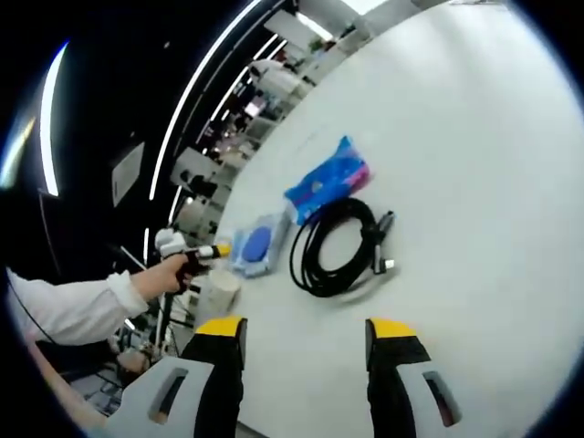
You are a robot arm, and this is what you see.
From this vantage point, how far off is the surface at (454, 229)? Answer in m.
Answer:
0.112
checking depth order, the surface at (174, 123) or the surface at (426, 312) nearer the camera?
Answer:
surface at (426, 312)
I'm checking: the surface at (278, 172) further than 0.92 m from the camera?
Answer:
no
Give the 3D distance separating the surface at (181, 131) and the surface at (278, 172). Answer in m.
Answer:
5.477
